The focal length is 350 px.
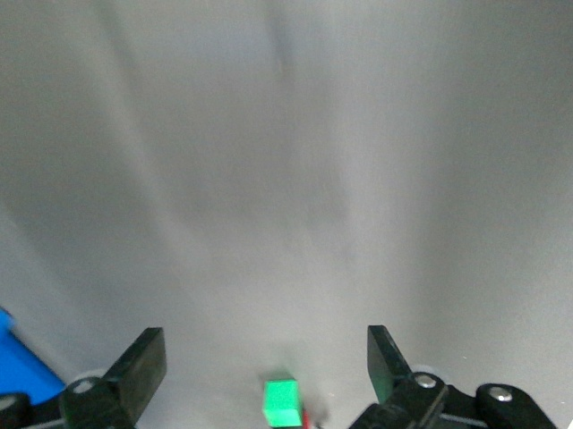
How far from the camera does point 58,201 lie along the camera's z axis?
0.272 metres

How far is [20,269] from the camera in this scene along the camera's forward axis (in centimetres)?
31.3

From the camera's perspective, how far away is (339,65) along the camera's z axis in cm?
21.2

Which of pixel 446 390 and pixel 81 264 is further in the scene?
pixel 81 264

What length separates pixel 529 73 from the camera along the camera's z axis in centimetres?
21.1

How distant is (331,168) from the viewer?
25.0 cm

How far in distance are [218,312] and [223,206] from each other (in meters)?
0.124

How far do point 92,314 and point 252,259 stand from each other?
0.596ft

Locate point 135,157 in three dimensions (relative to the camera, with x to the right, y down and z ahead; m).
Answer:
(-0.111, -0.044, 0.249)

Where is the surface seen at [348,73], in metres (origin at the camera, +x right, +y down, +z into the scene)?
(0.037, -0.090, 0.214)

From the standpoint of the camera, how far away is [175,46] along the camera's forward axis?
0.208 m

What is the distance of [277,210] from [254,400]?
0.284m

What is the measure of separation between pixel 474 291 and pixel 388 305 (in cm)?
7.9

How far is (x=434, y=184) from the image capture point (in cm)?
25.5

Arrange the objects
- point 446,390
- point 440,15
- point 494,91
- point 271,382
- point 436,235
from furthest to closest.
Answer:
point 271,382 > point 436,235 > point 494,91 > point 440,15 > point 446,390

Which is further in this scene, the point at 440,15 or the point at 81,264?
the point at 81,264

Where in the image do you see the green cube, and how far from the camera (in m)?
[281, 402], 0.380 m

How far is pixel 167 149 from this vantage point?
0.245 m
